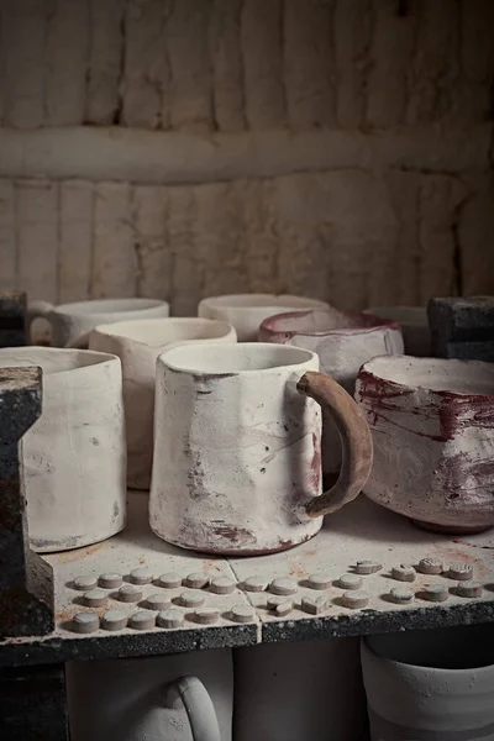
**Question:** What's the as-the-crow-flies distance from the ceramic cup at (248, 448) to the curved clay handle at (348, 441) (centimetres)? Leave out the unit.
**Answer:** 5.0

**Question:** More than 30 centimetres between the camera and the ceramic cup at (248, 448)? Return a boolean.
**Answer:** True

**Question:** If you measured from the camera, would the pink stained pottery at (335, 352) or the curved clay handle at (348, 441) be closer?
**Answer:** curved clay handle

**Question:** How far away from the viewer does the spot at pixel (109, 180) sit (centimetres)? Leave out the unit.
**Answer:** 103.7

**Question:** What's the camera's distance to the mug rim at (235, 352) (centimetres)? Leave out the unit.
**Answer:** 80.3

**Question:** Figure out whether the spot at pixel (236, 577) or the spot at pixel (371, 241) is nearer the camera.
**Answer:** spot at pixel (236, 577)

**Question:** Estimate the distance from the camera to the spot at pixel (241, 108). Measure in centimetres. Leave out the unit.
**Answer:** 104.5

